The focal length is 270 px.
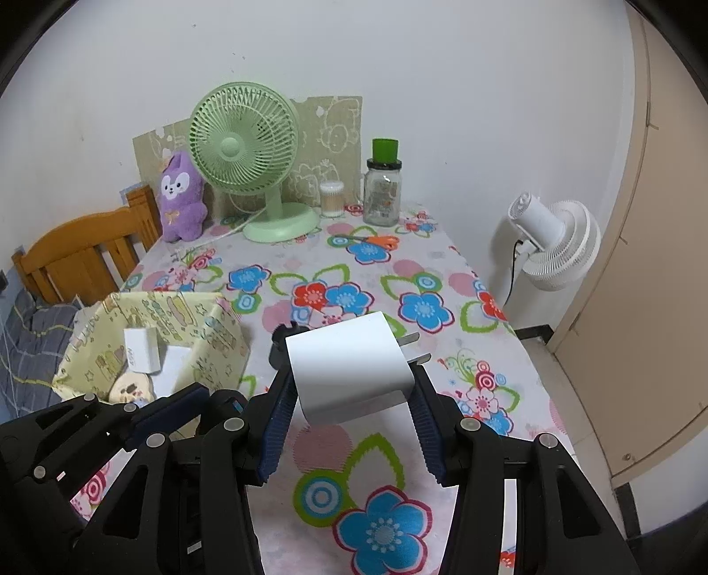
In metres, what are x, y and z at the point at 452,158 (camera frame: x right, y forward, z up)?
(0.263, 0.609, 0.381)

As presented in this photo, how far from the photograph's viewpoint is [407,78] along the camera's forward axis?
461 millimetres

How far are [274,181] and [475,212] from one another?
1.916ft

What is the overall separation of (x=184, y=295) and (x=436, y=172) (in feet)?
2.123

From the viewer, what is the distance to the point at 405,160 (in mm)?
610

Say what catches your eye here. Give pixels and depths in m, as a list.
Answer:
- white charger plug (350, 367): 0.105 m

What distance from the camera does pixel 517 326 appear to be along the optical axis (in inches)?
45.10

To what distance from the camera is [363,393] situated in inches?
3.86

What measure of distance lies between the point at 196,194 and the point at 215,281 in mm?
258

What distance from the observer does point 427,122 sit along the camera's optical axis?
21.33 inches

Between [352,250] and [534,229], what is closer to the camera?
[352,250]

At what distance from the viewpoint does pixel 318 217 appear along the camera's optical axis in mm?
595

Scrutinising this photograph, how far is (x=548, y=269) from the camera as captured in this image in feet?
1.904

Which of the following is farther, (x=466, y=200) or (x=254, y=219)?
(x=466, y=200)

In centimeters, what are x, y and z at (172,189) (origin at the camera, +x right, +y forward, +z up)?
(-41.3, 48.7, 26.3)

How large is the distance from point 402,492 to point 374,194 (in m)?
0.515

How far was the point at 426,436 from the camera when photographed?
8.3cm

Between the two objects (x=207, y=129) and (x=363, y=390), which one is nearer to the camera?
(x=363, y=390)
